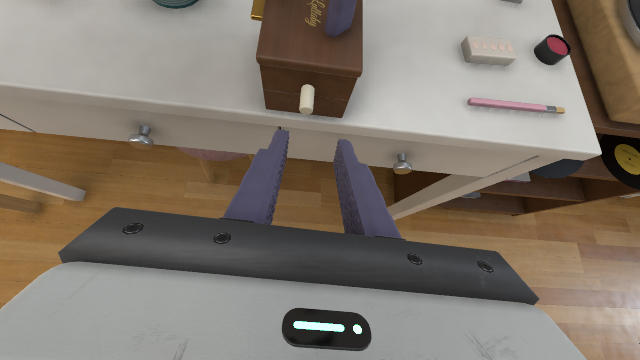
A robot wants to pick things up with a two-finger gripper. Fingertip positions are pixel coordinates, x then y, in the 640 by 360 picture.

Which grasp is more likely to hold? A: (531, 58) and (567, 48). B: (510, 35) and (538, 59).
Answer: A

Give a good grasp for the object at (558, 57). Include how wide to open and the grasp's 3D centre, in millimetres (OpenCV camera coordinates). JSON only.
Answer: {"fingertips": [[533, 38], [565, 67]], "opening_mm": 62, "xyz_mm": [342, -190, 366]}

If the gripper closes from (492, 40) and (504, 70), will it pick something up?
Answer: Yes

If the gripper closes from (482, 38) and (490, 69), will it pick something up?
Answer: Yes

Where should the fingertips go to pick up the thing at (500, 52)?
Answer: [[459, 57], [516, 61]]

